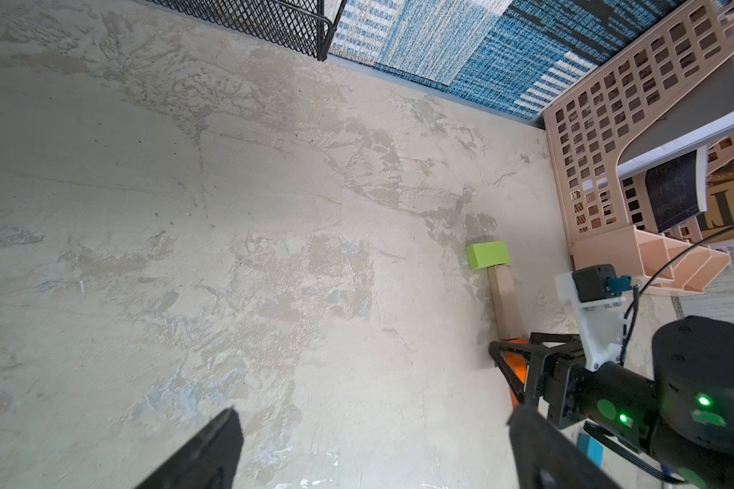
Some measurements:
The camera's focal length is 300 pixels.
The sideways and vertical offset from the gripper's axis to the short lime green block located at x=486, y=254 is 0.128 m right and 0.082 m down.
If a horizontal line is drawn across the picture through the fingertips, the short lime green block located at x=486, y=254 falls above it.
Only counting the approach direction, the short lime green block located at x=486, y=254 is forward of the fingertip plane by 0.282 m.
